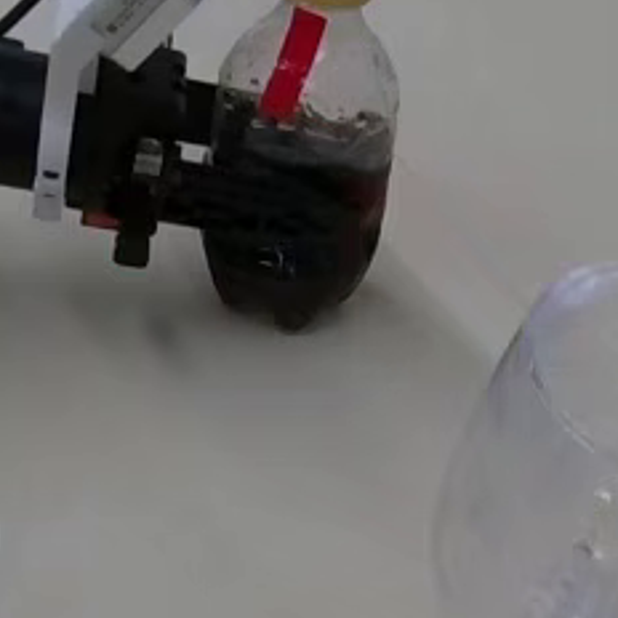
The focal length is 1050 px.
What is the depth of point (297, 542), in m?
0.349
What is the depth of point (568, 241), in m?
0.462
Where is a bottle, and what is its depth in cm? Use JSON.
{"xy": [310, 97], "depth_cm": 36.3}
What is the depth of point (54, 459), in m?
0.367
